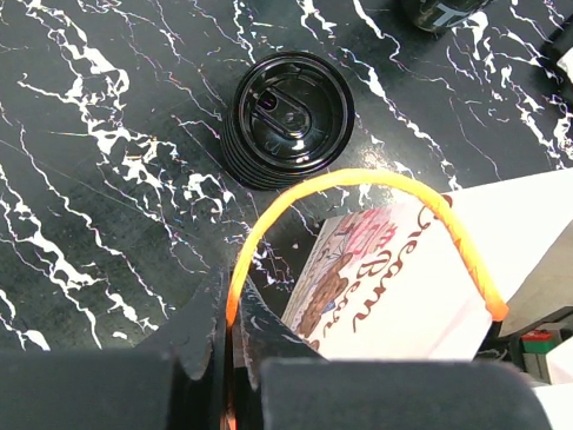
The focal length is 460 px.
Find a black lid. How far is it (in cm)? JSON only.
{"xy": [291, 119], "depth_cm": 34.4}
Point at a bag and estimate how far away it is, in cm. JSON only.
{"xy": [385, 290], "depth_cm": 22.5}
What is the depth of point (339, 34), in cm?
42.6
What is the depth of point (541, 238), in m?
0.153
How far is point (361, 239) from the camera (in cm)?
31.1
